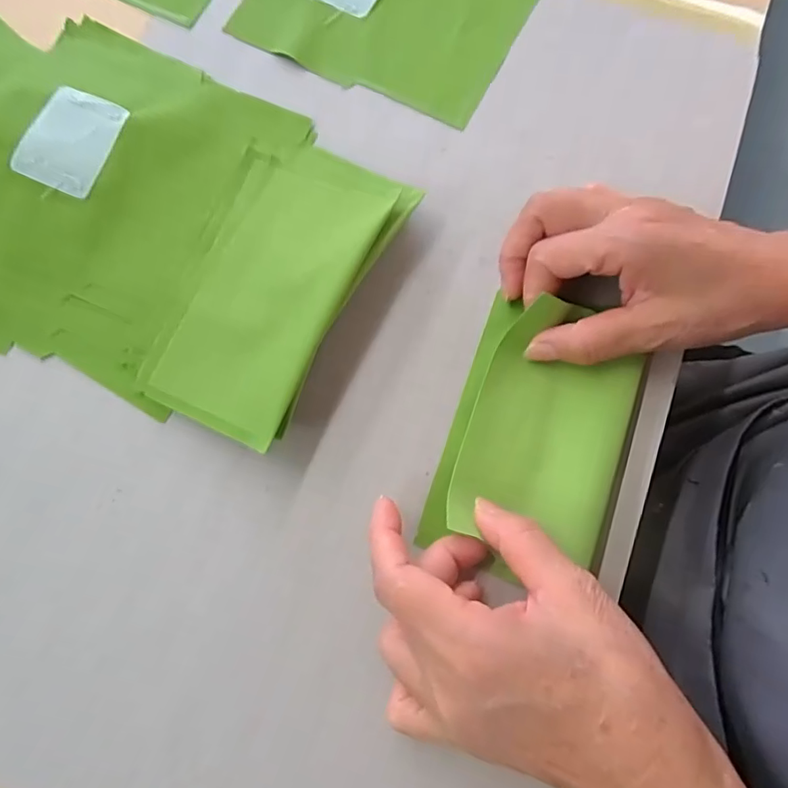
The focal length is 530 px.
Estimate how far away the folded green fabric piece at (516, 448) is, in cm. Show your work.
Endpoints: (537, 300), (478, 535)
Actual span ≈ 12.1 cm
Span in the image = √((537 - 478)² + (535 - 300)²) = 242 px
Depth = focal length · actual span / span in the image = 530 · 12.1 / 242 = 26.5 cm
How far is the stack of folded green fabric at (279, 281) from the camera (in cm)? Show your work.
Endpoints: (340, 158), (207, 427)
Actual span ≈ 15.9 cm
Span in the image = √((340 - 207)² + (427 - 158)²) = 300 px
Depth = focal length · actual span / span in the image = 530 · 15.9 / 300 = 28.1 cm
